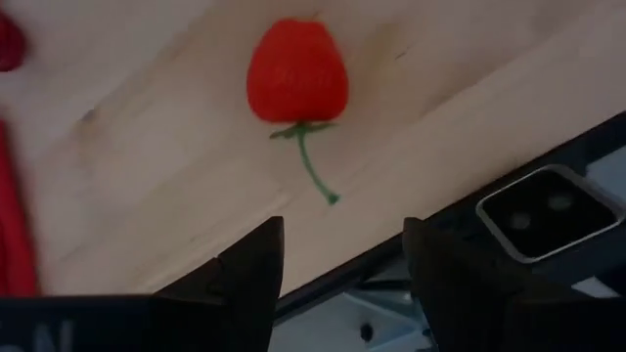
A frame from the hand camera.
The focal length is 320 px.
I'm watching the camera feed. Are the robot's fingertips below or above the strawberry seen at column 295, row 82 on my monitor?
In the picture, the robot's fingertips are below the strawberry seen at column 295, row 82.
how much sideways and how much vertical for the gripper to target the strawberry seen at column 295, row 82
Move 2 cm left and 5 cm up.
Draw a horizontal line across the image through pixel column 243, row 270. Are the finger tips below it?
No.
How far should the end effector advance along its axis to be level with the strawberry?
Roughly 2 cm ahead of the tips.
